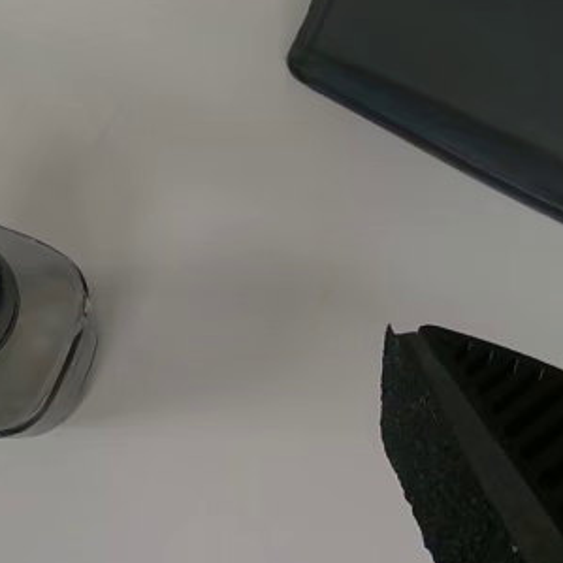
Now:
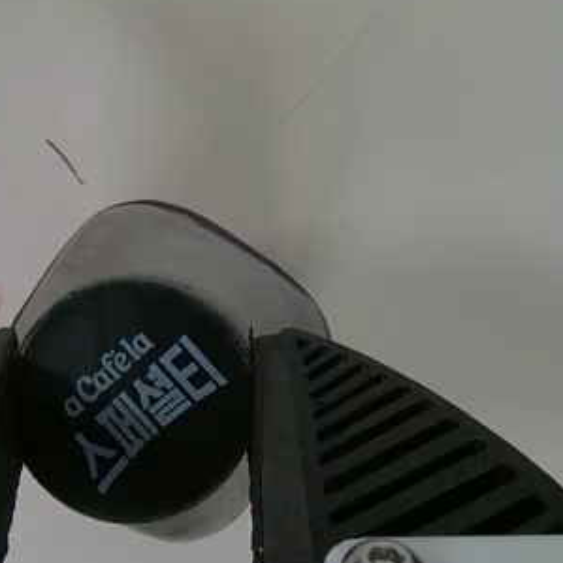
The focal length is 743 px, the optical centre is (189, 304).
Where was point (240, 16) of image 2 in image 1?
[19, 120]
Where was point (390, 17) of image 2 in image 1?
[132, 103]
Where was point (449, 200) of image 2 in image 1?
[202, 225]
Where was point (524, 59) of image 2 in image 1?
[237, 115]
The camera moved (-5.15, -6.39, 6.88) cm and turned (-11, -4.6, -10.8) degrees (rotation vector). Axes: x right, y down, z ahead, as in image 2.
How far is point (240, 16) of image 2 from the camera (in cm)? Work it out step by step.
In image 1: (19, 120)
Lens distortion: small
Corrected for the turn = (19, 120) rotated by (11, 4.6, 10.8) degrees = (124, -62)
Disparity in x = 124 - 240 = -116 px
Pixels from centre = 124 - 189 = -65 px
Depth = (focal length * move right - pixels from centre * move ahead) / disparity = (743 * (-5.15) - (-65) * 6.88) / (-116) = (-3826.45 - (-447.2)) / (-116) = -3379.25 / (-116) = 29.1 cm
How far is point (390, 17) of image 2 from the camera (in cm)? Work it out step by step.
In image 1: (132, 103)
Lens distortion: small
Corrected for the turn = (132, 103) rotated by (11, 4.6, 10.8) degrees = (245, -62)
Disparity in x = 245 - 390 = -145 px
Pixels from centre = 245 - 189 = 56 px
Depth = (focal length * move right - pixels from centre * move ahead) / disparity = (743 * (-5.15) - 56 * 6.88) / (-145) = (-3826.45 - 385.28) / (-145) = -4211.73 / (-145) = 29.0 cm
